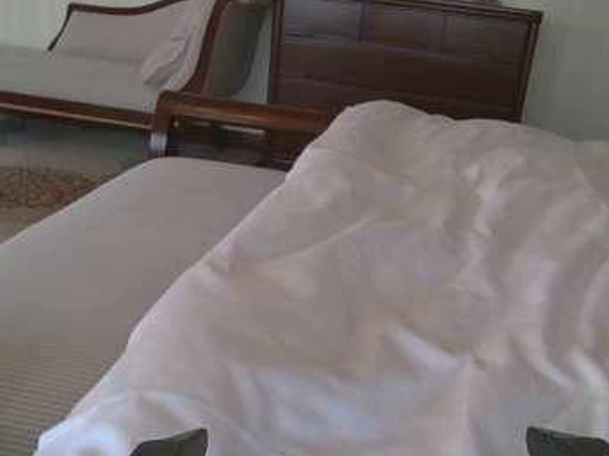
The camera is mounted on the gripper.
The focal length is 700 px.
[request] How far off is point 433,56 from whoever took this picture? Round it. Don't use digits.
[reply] three hundred seven centimetres
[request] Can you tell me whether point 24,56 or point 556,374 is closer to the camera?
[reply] point 556,374
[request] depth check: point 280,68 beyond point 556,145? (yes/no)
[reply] yes
